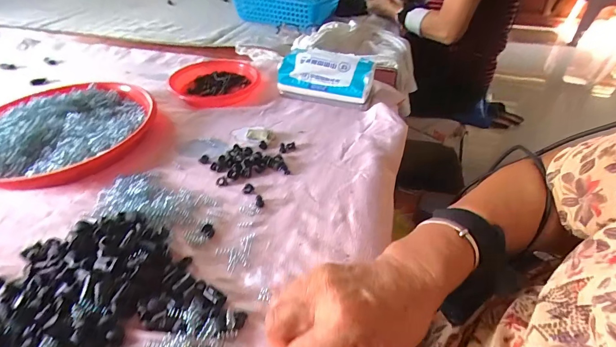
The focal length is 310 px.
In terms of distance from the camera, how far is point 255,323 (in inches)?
10.30

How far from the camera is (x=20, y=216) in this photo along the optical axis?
345 millimetres

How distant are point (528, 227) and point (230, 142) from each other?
38.1 centimetres

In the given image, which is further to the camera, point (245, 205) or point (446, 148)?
point (446, 148)

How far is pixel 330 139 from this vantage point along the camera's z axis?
46.8 centimetres

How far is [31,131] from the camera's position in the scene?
0.423 m

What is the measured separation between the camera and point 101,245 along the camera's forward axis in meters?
0.286

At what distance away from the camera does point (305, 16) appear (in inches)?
36.21

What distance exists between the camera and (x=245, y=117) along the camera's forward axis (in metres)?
0.524

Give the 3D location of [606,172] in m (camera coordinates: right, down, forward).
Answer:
(0.234, -0.001, 0.242)

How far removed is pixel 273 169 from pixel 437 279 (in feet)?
0.813

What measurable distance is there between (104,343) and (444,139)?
1.073 metres

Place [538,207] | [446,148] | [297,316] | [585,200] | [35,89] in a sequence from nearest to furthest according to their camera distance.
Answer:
[297,316] → [585,200] → [538,207] → [35,89] → [446,148]

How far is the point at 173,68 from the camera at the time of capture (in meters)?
0.677

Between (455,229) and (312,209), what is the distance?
156 mm

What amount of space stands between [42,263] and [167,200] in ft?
0.403

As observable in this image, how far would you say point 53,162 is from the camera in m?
0.385

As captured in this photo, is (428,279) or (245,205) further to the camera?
(245,205)

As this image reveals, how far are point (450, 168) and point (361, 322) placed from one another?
1.019 meters

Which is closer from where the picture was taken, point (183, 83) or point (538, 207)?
point (538, 207)

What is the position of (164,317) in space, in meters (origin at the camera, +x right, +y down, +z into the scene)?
(-0.120, 0.120, 0.257)

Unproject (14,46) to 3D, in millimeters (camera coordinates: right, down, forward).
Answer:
(-710, -308, 745)

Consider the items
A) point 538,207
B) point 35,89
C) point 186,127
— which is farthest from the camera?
point 35,89
